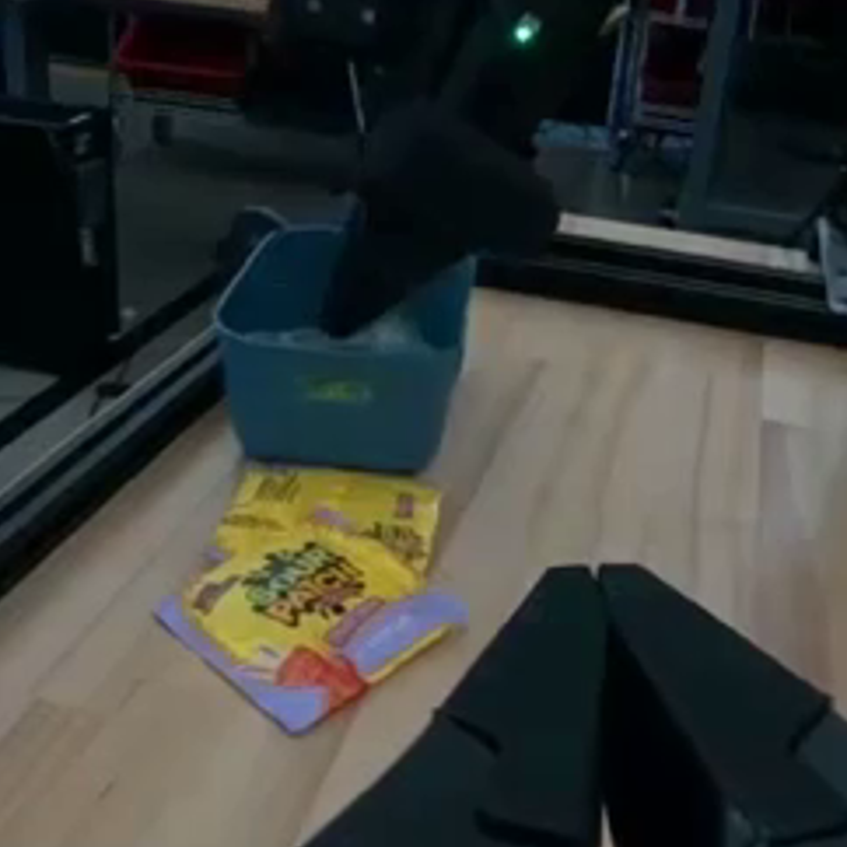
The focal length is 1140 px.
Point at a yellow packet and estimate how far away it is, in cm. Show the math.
Position in the image: (379, 505)
Opposite edges: (232, 505), (437, 534)
Span in the image = sqrt((437 - 232)^2 + (534 - 505)^2) = 207 px
Real span ≈ 7.7 cm
Distance from the camera = focal length * real span / span in the image = 1140 * 7.7 / 207 = 42.4 cm
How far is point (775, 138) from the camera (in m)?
3.495
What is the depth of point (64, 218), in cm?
230.2
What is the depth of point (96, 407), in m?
2.290
